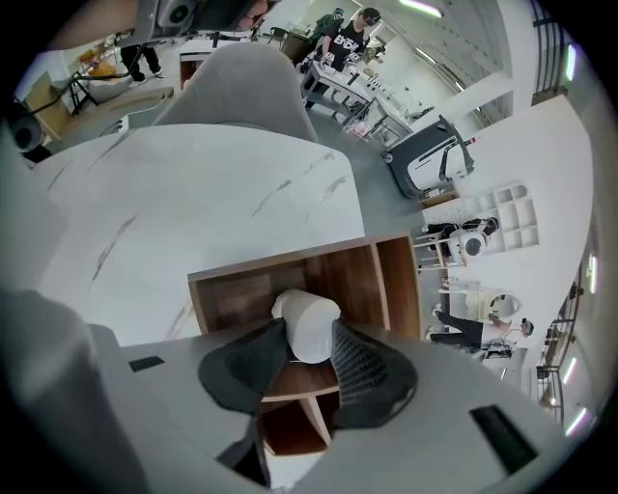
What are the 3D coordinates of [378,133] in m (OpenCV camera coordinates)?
(1.175, -2.004, 2.005)

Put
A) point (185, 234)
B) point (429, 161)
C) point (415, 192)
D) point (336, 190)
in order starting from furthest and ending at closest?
point (415, 192) > point (429, 161) > point (336, 190) > point (185, 234)

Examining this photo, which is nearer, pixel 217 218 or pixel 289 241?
pixel 217 218

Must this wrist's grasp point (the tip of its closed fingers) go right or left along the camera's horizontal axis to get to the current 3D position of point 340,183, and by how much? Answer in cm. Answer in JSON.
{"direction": "right", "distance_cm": 6.0}

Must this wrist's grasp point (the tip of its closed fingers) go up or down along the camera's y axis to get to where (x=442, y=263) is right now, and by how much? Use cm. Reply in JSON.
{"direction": "down", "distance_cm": 12.2}

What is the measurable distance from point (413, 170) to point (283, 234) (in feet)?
7.00

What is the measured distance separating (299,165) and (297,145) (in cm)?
4.3

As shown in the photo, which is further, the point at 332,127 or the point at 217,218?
the point at 332,127

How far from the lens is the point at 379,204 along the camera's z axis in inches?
59.93

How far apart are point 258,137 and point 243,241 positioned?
0.16m

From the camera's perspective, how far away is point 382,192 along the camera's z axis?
1607mm

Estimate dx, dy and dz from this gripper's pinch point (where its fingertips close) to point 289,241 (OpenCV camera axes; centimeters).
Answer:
(-2.1, -6.2, 8.2)

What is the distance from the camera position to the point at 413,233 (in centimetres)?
181.2

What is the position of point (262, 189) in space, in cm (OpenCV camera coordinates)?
(-6.4, -7.9, 18.0)

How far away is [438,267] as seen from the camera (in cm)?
139.5

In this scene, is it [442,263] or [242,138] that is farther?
[442,263]

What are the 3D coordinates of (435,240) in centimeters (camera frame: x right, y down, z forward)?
(143.7, -9.3, 136.3)

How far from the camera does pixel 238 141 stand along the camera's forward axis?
17.0 cm

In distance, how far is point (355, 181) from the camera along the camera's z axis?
55.75 inches

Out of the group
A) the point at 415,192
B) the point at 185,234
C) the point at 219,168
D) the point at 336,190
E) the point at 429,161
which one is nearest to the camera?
the point at 185,234

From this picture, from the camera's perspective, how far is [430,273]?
1930 millimetres

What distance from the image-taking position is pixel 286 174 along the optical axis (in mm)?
199

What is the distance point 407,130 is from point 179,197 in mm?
2833

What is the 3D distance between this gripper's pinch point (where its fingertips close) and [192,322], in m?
0.13

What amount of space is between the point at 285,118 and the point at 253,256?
487mm

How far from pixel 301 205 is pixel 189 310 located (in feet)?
0.63

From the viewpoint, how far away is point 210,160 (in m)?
0.15
